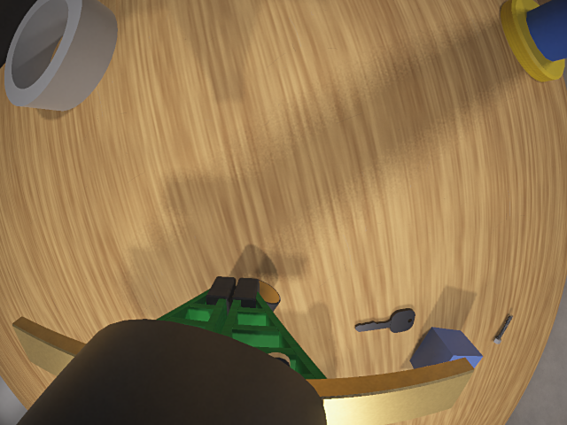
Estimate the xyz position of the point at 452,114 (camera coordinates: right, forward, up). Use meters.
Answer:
(0.125, 0.154, 0.072)

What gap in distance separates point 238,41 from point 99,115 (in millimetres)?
121

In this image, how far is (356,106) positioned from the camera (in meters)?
0.16

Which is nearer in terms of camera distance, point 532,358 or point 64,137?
point 64,137

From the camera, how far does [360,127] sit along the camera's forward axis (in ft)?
0.52

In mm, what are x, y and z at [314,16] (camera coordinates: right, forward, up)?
(22, 142, 135)

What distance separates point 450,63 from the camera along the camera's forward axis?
5.71 inches

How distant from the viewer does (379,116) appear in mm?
157

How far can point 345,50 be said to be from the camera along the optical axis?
0.15m

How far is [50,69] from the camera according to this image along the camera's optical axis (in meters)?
0.10

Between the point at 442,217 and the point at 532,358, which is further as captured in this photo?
the point at 532,358

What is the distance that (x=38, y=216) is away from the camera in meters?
0.18

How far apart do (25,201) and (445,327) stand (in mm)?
437

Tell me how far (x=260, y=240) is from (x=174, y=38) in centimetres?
16.0

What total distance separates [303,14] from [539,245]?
30.7 centimetres

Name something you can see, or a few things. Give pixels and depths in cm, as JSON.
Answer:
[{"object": "bolt", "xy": [502, 329], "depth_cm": 19.0}, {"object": "block", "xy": [445, 348], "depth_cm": 16.3}, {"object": "key", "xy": [393, 323], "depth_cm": 18.6}]

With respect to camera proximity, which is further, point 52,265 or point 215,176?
point 52,265

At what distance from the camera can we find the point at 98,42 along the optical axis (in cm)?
12.6
